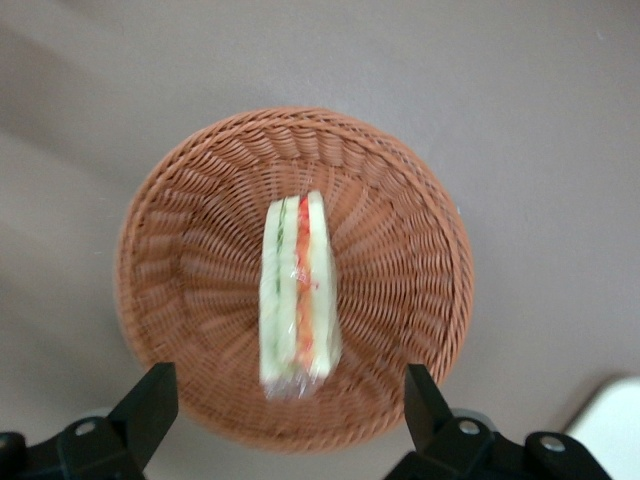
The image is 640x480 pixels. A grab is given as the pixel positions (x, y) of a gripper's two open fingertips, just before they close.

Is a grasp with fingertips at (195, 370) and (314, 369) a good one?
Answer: No

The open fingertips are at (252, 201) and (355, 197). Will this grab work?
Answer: No

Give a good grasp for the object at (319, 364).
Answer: [[239, 336], [360, 353]]

